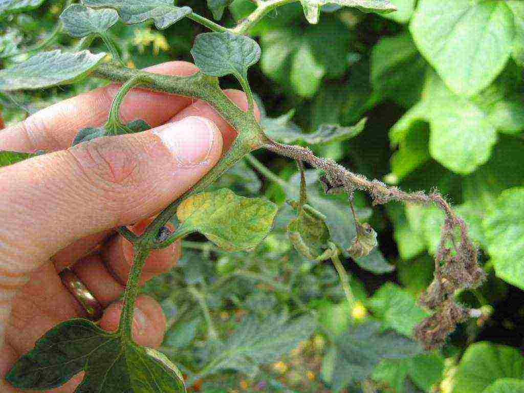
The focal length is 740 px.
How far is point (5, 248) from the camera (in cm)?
15.2
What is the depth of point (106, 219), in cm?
16.4
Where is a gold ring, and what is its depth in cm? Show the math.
Location: (82, 295)
Opposite edges: (63, 270), (100, 318)
Span in pixels = √((100 - 63)² + (318 - 270)²) = 61 px
Physical span ≈ 1.9 cm
Depth = focal length · physical span / span in pixels = 740 · 1.9 / 61 = 23.0 cm
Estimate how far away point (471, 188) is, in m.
0.259
